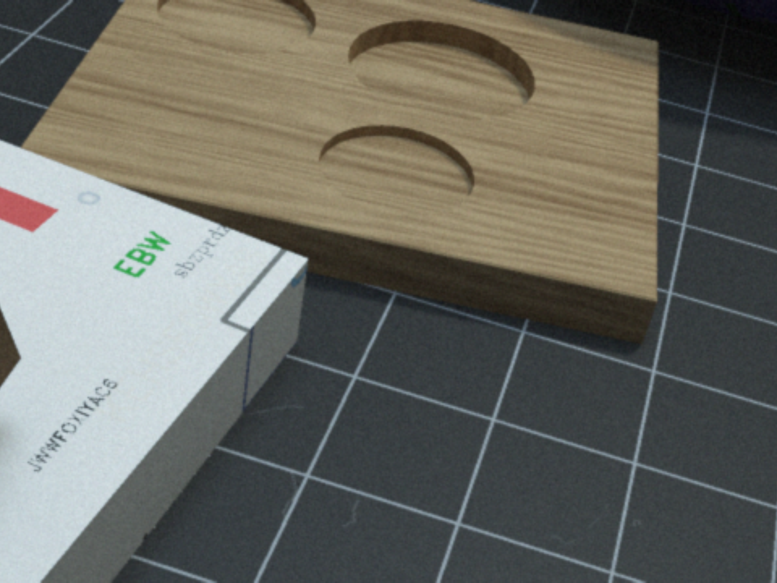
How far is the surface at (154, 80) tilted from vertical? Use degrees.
approx. 90°
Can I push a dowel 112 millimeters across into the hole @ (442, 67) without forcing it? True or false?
false
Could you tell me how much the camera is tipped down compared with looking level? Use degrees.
approx. 39°
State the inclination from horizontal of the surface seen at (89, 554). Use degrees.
approx. 90°
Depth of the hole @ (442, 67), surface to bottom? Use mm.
approx. 7 millimeters
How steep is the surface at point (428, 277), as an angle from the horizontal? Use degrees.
approx. 90°
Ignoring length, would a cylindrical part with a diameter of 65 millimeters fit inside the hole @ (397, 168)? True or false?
false
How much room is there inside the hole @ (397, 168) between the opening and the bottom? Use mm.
approx. 3 millimeters
